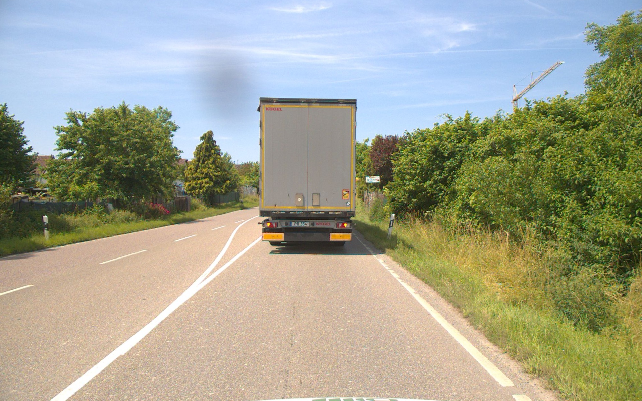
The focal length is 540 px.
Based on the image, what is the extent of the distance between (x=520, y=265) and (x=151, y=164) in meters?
24.9

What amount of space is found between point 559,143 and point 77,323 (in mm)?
10396

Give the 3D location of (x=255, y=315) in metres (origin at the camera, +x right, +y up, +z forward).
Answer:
(-0.84, -1.41, 7.02)

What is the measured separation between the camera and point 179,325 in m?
6.57

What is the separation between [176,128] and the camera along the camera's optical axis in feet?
238

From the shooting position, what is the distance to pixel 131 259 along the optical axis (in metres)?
13.2

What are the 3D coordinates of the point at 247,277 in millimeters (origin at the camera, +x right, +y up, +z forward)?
(-1388, -1377, 10252)

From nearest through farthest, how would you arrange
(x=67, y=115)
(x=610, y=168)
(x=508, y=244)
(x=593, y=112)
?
(x=610, y=168) < (x=508, y=244) < (x=593, y=112) < (x=67, y=115)

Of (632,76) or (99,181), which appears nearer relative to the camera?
(632,76)

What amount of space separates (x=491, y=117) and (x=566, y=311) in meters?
17.6

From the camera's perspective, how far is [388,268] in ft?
38.0

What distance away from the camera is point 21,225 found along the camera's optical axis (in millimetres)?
19418

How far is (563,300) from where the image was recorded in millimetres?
7589

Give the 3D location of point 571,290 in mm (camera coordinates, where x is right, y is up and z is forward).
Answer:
(3555, -1220, 7667)

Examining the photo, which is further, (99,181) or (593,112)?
(99,181)

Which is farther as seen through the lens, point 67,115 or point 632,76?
point 67,115

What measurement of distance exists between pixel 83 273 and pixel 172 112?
2511 inches

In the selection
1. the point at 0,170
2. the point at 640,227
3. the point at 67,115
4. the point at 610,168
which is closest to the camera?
the point at 640,227

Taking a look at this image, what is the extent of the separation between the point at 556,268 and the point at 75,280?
893 centimetres

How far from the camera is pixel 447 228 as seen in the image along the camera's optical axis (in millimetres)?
16198

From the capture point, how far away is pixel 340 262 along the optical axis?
12.7 metres

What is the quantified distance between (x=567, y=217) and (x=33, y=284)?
32.5 ft

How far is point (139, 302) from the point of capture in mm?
7787
